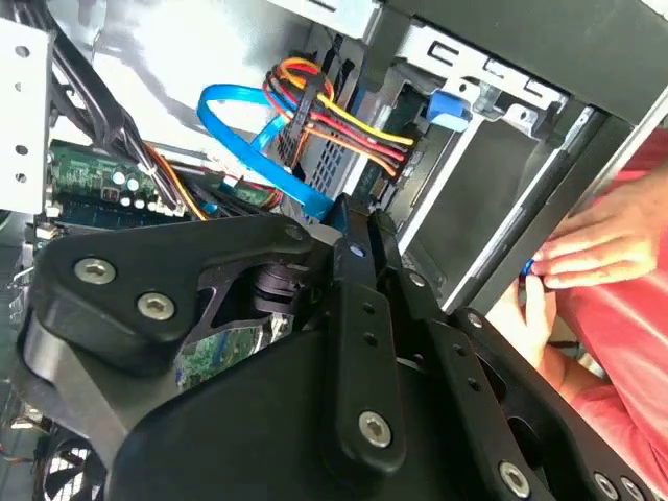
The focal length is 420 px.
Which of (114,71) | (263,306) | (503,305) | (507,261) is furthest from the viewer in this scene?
(503,305)

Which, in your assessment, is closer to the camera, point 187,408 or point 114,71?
point 187,408

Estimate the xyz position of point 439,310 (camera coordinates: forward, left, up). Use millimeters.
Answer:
(115, -30, -17)

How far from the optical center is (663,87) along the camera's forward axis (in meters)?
0.17

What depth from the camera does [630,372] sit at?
58.6 centimetres

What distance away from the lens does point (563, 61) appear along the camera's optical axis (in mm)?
151

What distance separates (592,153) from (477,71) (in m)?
0.07

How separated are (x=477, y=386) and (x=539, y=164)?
146 millimetres

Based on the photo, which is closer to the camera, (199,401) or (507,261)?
(199,401)

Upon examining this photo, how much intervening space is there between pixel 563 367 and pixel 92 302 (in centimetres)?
76.8

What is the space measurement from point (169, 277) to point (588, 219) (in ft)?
1.50

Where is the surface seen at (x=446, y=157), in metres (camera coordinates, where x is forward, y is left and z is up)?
(0.188, -0.052, 0.042)

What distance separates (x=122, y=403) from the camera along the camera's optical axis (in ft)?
0.20

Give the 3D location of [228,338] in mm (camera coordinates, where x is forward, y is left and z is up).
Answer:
(393, 99, -85)

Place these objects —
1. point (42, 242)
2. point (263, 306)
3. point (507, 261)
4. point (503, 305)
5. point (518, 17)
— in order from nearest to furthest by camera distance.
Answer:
point (263, 306), point (518, 17), point (507, 261), point (42, 242), point (503, 305)

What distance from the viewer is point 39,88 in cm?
12.0

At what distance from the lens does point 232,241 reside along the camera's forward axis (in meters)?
0.09

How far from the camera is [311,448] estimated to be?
6.3 cm

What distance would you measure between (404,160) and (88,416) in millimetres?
143

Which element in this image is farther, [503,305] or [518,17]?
[503,305]

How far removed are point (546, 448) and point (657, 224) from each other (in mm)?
465

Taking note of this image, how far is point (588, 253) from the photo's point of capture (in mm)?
421

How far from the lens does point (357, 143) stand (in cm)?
16.9
